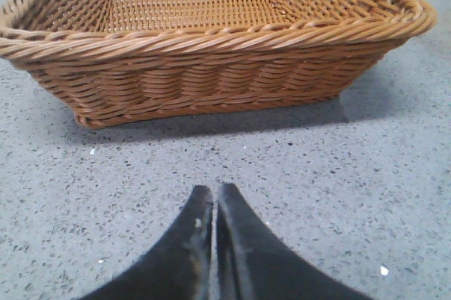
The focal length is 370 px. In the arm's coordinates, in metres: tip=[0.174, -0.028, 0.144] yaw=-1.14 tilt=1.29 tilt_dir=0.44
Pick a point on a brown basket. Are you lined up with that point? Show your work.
Brown basket: at (132, 39)
Where the gripper would land if lowered vertically: (208, 295)
Error right in the picture ≈ -0.038 m
Error up in the picture ≈ 0.088 m
Picture right, in the arm's axes = (cos(yaw), sin(yaw)) = (cos(-1.14), sin(-1.14)) = (0.418, -0.909)
Picture up, in the arm's axes = (-sin(yaw), cos(yaw)) = (0.909, 0.418)
Move = error right × picture right + error up × picture up = -0.038 × (0.418, -0.909) + 0.088 × (0.909, 0.418) = (0.064, 0.071) m
Goal = tip + move = (0.174, -0.028) + (0.064, 0.071) = (0.238, 0.043) m
Length of the move = √(0.064² + 0.071²) = 0.096 m
Lined up (within 0.02 m)? 0.096 ≥ 0.02, so no
